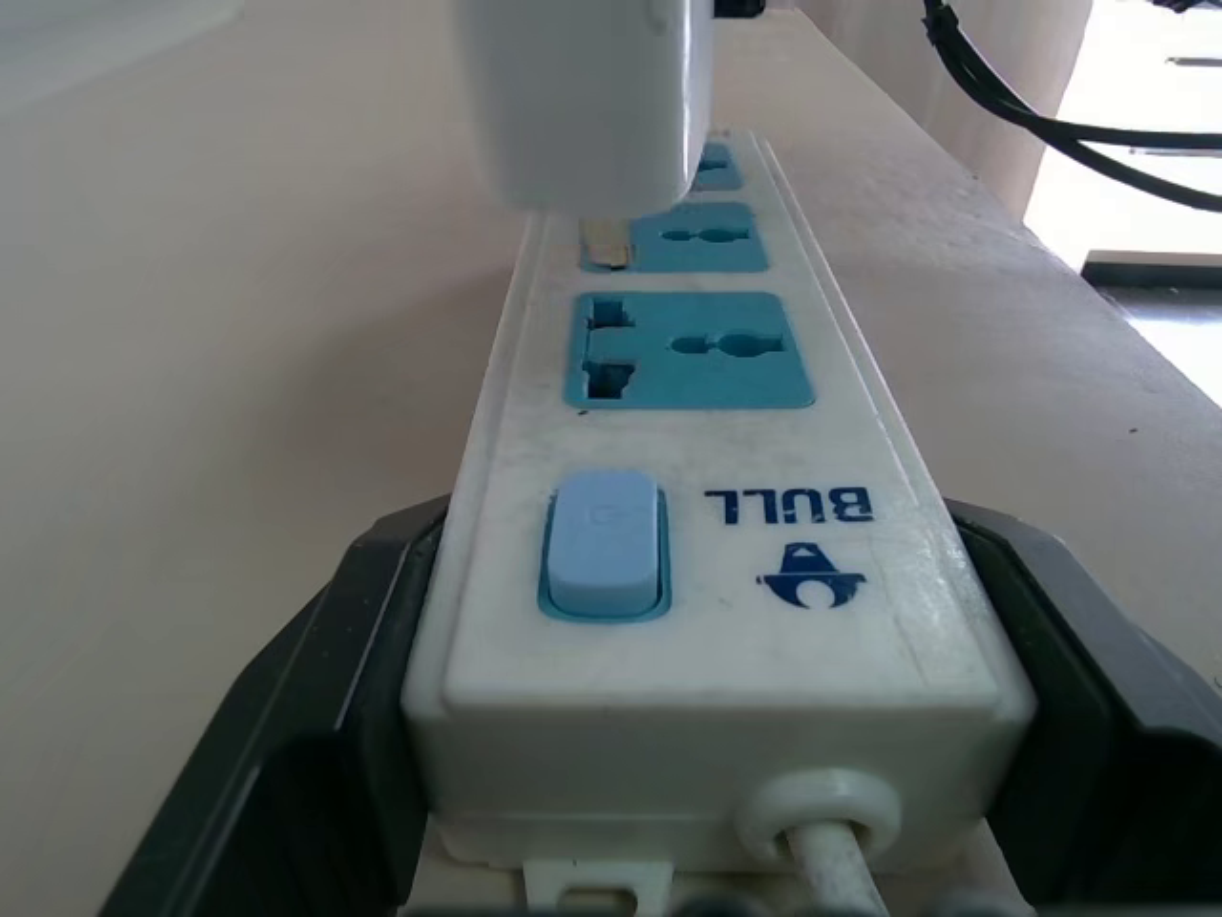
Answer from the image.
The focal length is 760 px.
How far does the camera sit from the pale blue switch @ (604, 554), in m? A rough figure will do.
Roughly 0.07 m
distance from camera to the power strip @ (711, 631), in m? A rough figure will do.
Roughly 0.07 m
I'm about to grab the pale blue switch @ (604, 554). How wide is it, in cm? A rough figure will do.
Roughly 1 cm
